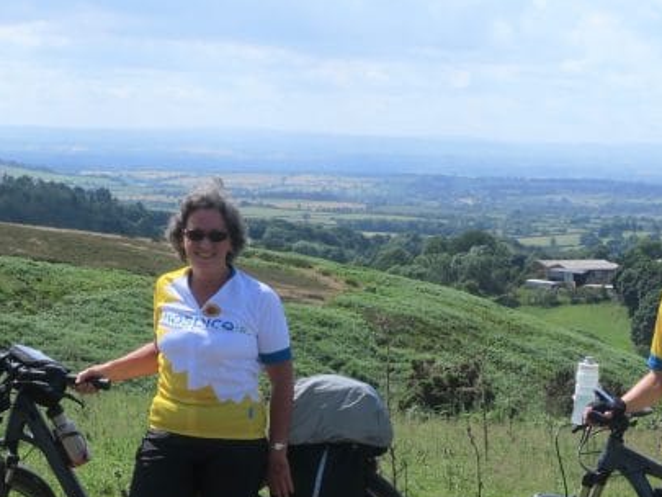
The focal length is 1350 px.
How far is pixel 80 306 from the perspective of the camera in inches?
2084

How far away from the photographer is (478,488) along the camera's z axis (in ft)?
37.0

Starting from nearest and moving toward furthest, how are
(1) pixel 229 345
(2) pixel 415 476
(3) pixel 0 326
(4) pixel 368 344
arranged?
(1) pixel 229 345 → (2) pixel 415 476 → (3) pixel 0 326 → (4) pixel 368 344

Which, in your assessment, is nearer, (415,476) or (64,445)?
(64,445)

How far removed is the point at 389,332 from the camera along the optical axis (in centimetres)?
5939

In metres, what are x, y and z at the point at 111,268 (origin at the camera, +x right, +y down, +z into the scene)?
(-10.61, 1.06, 67.46)

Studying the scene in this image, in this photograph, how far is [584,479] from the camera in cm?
546

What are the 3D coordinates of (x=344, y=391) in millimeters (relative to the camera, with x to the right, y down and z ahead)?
(58, 638, 6023)

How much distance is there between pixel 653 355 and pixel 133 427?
9.88 m

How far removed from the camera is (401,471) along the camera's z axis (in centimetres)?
1159

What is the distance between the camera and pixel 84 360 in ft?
133

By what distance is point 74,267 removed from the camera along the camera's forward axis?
6579 centimetres

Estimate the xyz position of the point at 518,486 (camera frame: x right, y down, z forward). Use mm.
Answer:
(1687, 2138, 11952)

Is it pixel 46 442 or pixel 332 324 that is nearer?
pixel 46 442

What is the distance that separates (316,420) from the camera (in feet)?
19.6

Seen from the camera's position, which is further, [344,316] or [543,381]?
[344,316]

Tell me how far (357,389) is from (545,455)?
9234 mm

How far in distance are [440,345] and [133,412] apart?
140 ft

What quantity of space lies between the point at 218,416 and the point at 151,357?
0.56 m

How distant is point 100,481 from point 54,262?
57060 millimetres

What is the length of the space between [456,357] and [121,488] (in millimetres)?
44542

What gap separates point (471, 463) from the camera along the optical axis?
43.2ft

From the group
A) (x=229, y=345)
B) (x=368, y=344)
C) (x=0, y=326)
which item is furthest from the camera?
(x=368, y=344)
